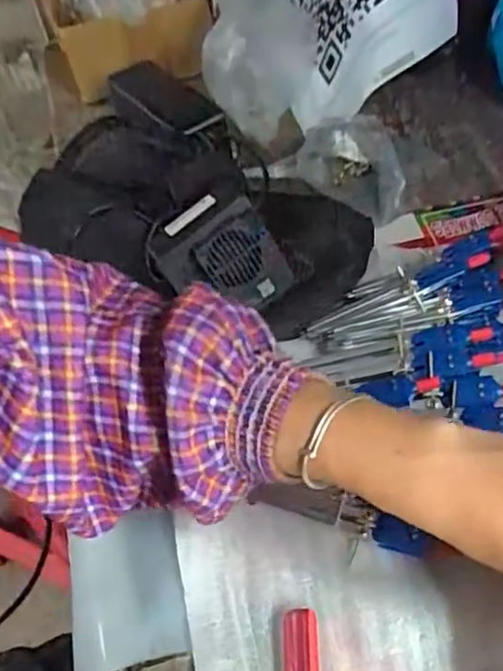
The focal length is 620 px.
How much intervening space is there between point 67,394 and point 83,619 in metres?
0.168

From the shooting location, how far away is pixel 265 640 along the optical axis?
34.3 centimetres

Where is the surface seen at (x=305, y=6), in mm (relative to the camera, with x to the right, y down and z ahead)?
(66, -327, 769)

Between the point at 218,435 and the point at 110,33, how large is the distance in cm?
57.0

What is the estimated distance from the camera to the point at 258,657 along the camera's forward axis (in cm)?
33.7

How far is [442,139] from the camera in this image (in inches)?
26.88

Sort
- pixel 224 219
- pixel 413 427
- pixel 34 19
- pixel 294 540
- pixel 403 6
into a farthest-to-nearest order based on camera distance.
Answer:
pixel 34 19, pixel 403 6, pixel 224 219, pixel 294 540, pixel 413 427

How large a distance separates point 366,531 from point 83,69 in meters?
0.625

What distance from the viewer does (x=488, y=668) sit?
1.025ft

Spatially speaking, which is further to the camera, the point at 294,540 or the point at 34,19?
the point at 34,19

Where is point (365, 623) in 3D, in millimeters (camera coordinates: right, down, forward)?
(67, 171, 337)

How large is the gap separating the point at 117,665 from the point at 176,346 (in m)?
0.202

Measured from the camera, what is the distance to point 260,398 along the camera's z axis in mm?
294

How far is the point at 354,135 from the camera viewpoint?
65.0cm

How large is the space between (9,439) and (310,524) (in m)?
0.194

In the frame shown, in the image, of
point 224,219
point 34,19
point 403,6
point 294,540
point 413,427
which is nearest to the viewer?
point 413,427

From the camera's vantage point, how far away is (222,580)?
370 millimetres

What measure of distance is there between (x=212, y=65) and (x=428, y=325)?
1.009 feet

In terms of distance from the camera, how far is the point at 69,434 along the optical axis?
302mm

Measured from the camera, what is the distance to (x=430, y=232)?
0.597 meters

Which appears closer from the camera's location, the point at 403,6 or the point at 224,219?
the point at 224,219

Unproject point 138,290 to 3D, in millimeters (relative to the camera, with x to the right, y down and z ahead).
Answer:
(-57, -17, 358)
